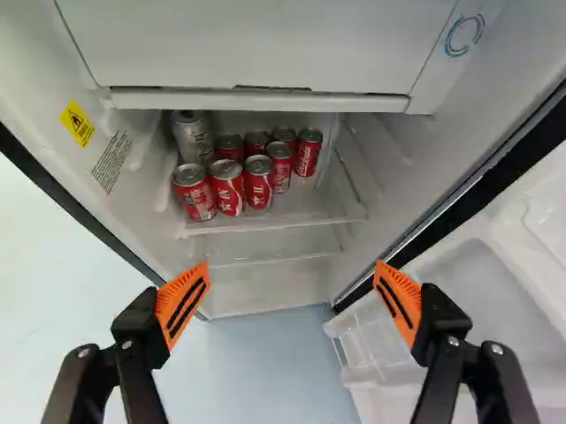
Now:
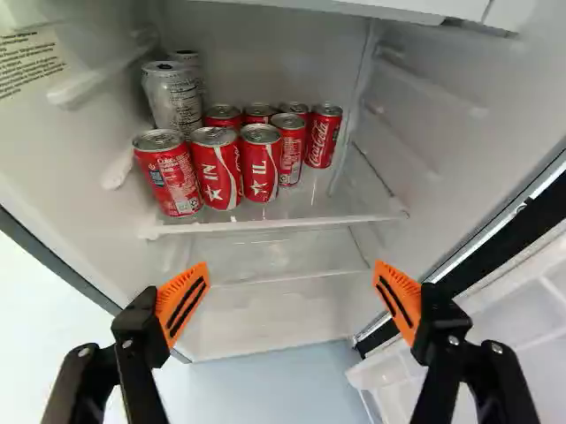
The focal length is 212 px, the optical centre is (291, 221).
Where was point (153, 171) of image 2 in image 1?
[187, 197]
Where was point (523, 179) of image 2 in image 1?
[423, 211]
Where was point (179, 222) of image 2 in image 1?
[202, 225]
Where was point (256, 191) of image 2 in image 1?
[256, 202]
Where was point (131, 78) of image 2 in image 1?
[162, 123]
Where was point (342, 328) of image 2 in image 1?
[323, 294]
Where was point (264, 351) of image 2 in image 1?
[263, 311]
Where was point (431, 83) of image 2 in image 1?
[384, 126]
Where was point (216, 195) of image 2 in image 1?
[227, 207]
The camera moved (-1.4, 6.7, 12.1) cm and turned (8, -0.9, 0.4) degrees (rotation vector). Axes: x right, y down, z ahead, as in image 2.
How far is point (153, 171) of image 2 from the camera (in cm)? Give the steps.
In image 1: (187, 197)
Lens distortion: small
Without the rotation = (187, 197) rotated by (-8, 0.9, -0.4) degrees = (192, 227)
Parallax in y = 227 − 171 = 56 px
Pixels from centre = 227 − 221 = 6 px
Depth = (focal length × move down − pixels from centre × move ahead) ÷ parallax = (212 × 6.7 − 6 × 12.1) ÷ 56 = (1420.4 − 72.6) ÷ 56 = 1347.8 ÷ 56 = 24.1 cm
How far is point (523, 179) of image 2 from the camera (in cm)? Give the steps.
In image 1: (423, 211)
Lens distortion: too large to triangulate
Depth by eye ≈ 19.4 cm
